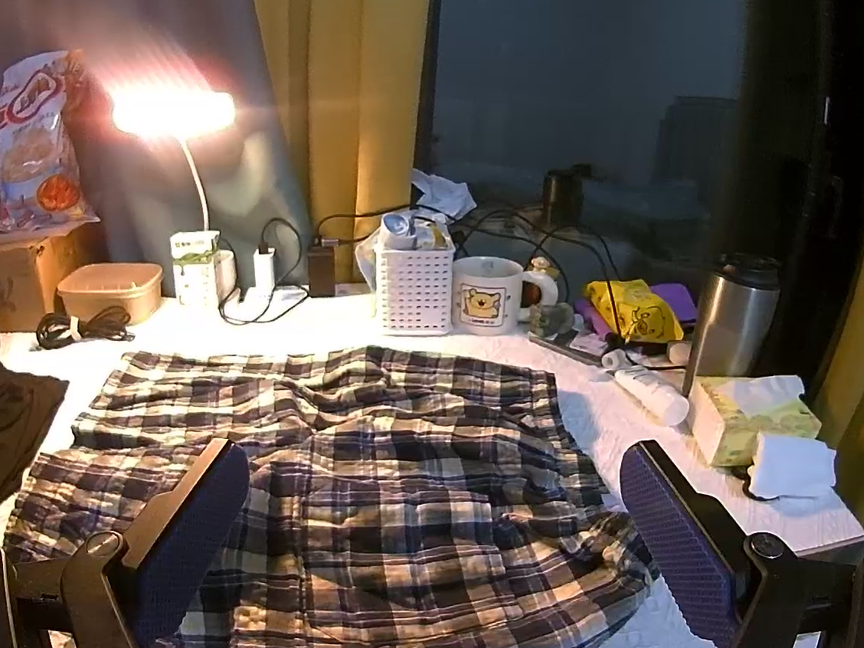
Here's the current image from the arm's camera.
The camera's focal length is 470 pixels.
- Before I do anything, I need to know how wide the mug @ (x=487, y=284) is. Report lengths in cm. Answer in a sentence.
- The physical width of the mug @ (x=487, y=284) comes out to 8.8 centimeters.
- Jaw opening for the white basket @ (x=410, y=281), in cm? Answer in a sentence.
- Edge to edge, the white basket @ (x=410, y=281) spans 9.3 centimeters.
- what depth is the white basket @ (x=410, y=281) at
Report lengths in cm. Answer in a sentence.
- The camera is separated from the white basket @ (x=410, y=281) by 57.8 centimeters.
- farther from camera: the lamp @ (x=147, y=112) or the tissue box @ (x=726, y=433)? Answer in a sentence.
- Between the lamp @ (x=147, y=112) and the tissue box @ (x=726, y=433), the more distant from the lens is the lamp.
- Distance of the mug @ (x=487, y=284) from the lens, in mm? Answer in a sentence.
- The mug @ (x=487, y=284) sits 591 millimeters from the camera.
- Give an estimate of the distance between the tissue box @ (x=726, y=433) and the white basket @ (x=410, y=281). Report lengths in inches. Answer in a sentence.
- The real-world distance between the tissue box @ (x=726, y=433) and the white basket @ (x=410, y=281) is approximately 15.5 inches.
